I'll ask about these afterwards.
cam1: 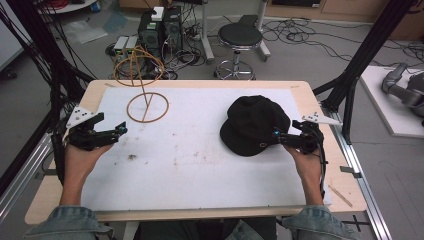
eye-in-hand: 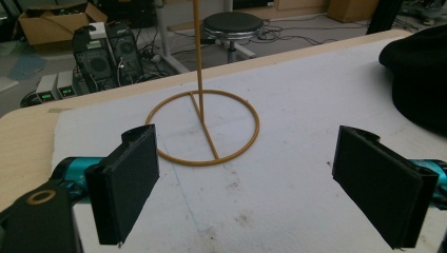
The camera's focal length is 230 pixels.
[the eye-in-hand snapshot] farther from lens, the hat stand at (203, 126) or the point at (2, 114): The point at (2, 114)
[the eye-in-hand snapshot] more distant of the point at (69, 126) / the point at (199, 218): The point at (69, 126)
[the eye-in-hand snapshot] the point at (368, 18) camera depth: 275 centimeters
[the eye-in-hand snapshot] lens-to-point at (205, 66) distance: 186 centimeters
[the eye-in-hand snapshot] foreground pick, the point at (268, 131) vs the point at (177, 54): The point at (268, 131)
